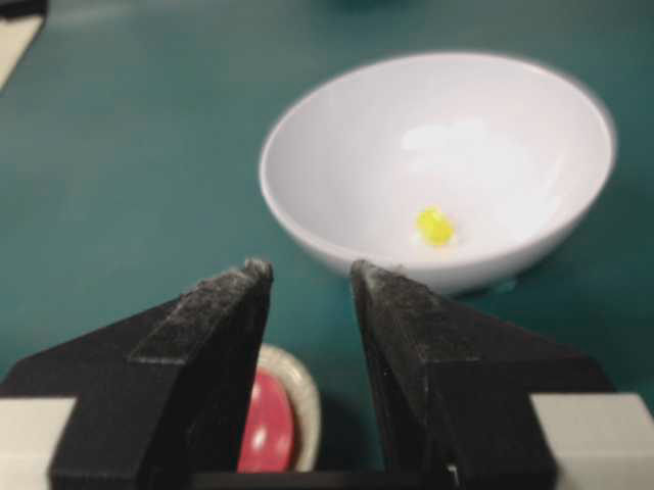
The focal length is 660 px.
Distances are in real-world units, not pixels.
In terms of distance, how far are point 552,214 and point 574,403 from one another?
9.42 inches

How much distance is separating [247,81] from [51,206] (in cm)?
17.6

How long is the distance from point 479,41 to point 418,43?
4.6 cm

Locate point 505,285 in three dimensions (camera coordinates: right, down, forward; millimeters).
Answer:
(85, 14, 311)

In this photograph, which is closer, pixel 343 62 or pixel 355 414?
pixel 355 414

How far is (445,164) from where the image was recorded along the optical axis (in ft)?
1.193

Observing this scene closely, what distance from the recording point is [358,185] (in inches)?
14.18

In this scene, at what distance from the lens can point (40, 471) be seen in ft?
0.228

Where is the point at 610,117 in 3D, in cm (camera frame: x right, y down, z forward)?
(17.6, -8.4, 40.5)

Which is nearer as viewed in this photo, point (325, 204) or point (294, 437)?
point (294, 437)

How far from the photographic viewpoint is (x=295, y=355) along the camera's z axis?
30.9 cm

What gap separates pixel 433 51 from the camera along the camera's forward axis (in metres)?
0.500

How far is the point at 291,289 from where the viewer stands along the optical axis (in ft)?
1.115

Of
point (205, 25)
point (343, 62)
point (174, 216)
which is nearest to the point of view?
point (174, 216)

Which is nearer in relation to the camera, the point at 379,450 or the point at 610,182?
the point at 379,450

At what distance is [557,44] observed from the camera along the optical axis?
0.478 meters

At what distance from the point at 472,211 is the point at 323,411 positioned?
13.5 cm

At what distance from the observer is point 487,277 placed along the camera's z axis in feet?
0.850

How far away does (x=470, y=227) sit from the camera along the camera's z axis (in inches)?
13.48

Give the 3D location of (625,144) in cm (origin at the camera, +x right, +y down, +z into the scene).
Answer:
(17.6, -6.4, 38.5)

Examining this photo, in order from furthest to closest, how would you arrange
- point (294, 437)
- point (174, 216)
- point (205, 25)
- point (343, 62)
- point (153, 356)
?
point (205, 25), point (343, 62), point (174, 216), point (294, 437), point (153, 356)

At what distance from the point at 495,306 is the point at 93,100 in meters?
0.376

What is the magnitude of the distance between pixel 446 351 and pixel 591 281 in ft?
0.811
